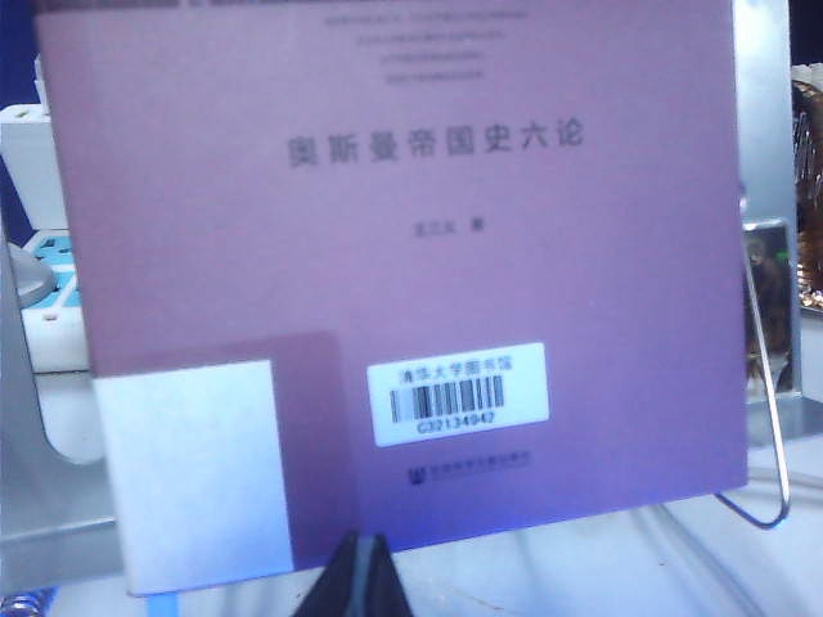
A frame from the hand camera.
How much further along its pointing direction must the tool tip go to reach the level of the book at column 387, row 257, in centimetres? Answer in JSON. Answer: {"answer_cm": 4.7}
